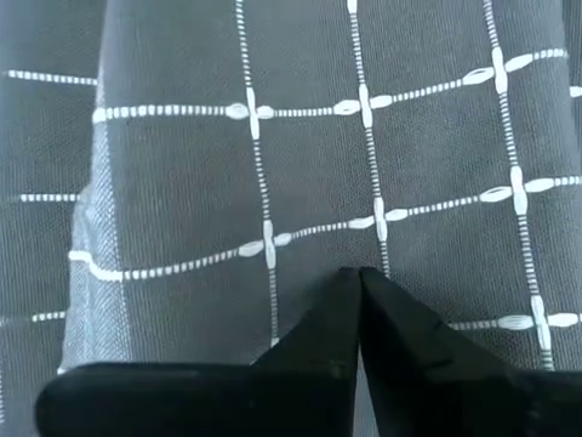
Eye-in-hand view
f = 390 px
* **distance from camera to the surface at (173, 338):** 10.0 centimeters
* **the surface at (342, 86) depth (from camera):** 11.1 centimeters
* **range to the surface at (109, 41):** 10.3 centimeters
* **the surface at (531, 85) depth from viewpoint:** 10.3 centimeters
* **the surface at (505, 138) depth from viewpoint:** 10.3 centimeters
* **the surface at (340, 242) distance to camera:** 10.9 centimeters
